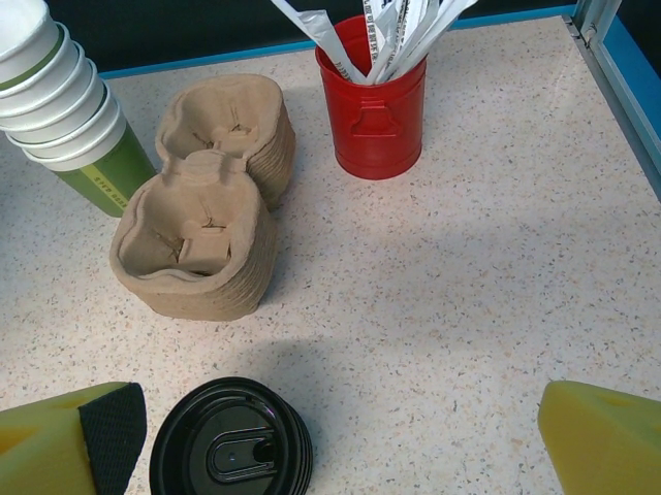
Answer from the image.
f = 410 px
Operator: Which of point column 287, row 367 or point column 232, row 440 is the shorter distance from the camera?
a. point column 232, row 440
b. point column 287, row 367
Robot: a
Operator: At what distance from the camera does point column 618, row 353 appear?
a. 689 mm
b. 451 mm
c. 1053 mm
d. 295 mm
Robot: d
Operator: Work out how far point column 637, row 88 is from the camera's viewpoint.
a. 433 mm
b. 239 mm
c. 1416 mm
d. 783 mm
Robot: a
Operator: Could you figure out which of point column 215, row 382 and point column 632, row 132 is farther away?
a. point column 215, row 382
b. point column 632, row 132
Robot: b
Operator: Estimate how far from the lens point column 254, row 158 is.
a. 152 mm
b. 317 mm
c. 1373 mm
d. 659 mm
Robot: b
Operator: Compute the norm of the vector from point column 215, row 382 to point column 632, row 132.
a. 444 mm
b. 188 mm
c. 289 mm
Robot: a
